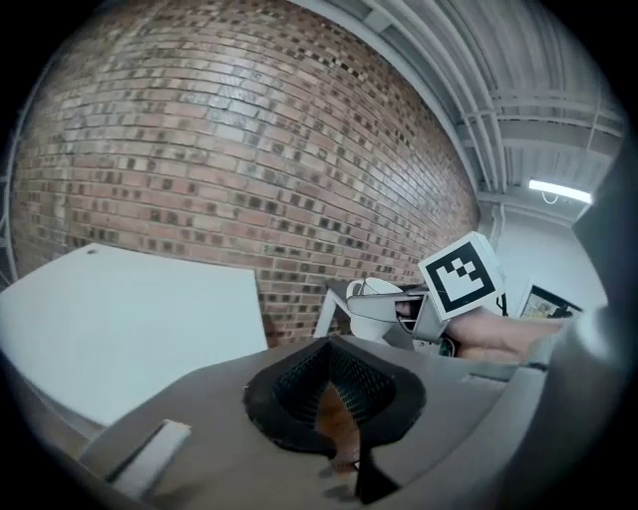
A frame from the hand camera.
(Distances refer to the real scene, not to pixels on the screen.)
From point [436, 263], how far is point [224, 129]?
Answer: approximately 74.5 centimetres
Looking at this photo, what's the depth of point [372, 305]?
Answer: approximately 18.5 centimetres
What depth does the camera see point [257, 225] at?
Answer: approximately 59.3 centimetres
From this vantage point, how far off is point [217, 208]?
Answer: approximately 50.2 centimetres
